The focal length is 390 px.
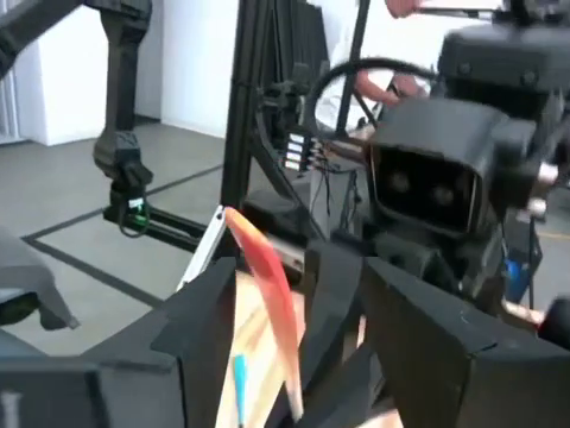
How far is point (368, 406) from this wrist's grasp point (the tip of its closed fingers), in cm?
6.7

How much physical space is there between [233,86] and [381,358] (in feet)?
1.714

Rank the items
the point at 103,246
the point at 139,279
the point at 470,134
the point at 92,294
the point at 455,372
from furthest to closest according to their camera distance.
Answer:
1. the point at 103,246
2. the point at 139,279
3. the point at 92,294
4. the point at 470,134
5. the point at 455,372

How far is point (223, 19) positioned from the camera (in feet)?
12.820

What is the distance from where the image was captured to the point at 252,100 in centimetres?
55.5

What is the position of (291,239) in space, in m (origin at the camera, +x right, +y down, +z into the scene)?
(0.003, 0.013, 0.206)

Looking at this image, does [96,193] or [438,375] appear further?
[96,193]

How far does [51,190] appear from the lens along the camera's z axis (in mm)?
2893

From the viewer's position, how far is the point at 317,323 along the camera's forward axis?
0.155 metres

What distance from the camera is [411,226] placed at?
17.7cm

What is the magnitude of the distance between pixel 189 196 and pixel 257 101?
2612 mm

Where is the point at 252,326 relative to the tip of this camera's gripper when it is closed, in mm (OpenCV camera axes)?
(-52, 138, 429)

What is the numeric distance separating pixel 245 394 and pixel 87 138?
4208 mm

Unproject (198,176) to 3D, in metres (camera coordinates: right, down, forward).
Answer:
(-0.788, -0.342, 3.505)

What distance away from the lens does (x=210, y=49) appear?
406.8 centimetres

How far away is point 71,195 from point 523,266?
2.941m

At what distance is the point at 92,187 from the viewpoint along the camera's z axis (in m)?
3.075

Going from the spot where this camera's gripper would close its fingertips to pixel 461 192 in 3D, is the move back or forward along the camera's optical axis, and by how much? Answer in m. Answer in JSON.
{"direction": "forward", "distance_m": 0.042}

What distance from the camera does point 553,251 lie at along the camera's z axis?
3.103 metres

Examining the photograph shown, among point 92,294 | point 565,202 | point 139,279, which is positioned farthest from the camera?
point 565,202

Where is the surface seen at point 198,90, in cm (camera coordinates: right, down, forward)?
(-96.9, -138.0, 429.1)

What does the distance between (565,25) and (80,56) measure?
14.107 feet

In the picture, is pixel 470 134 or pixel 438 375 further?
pixel 470 134

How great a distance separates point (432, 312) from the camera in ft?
0.247

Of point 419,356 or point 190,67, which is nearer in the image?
point 419,356

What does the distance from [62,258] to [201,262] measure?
1937mm

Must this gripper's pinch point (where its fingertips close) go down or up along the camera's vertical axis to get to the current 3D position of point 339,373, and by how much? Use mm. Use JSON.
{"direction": "down", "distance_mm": 40}
